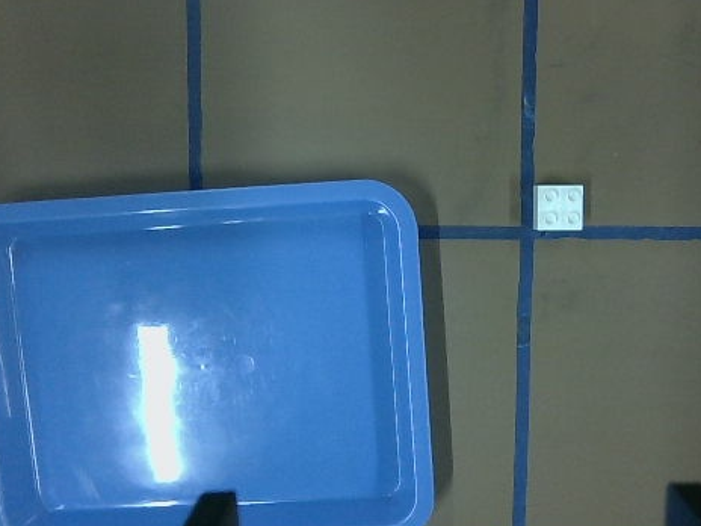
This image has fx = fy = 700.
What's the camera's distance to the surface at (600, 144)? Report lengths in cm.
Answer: 49.9
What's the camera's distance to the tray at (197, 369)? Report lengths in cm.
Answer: 54.8
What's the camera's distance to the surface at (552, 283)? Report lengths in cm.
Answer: 51.5
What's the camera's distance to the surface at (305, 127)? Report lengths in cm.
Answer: 51.9
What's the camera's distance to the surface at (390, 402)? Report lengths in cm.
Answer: 53.6
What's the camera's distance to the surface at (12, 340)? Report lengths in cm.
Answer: 55.8
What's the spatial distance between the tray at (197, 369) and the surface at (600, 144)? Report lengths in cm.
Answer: 34.6
